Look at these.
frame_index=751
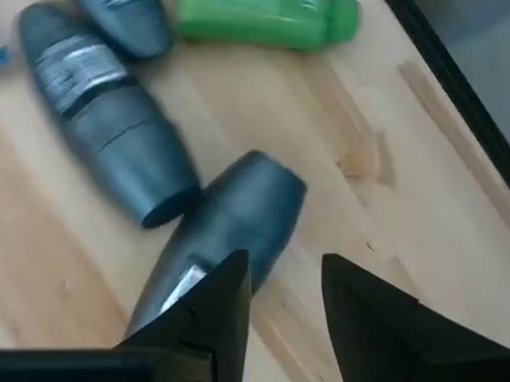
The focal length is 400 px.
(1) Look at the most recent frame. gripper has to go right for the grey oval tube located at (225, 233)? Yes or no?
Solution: No.
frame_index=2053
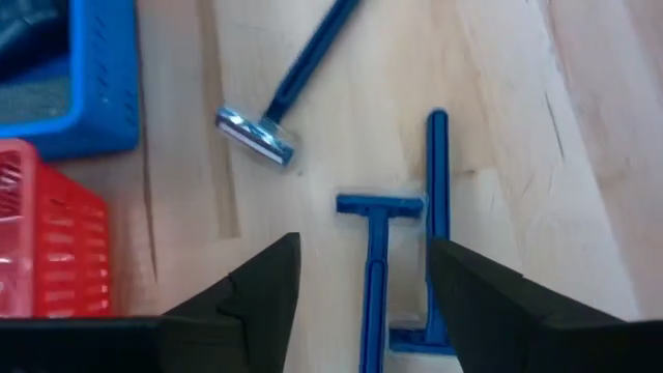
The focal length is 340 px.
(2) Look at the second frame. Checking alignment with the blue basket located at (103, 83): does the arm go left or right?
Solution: left
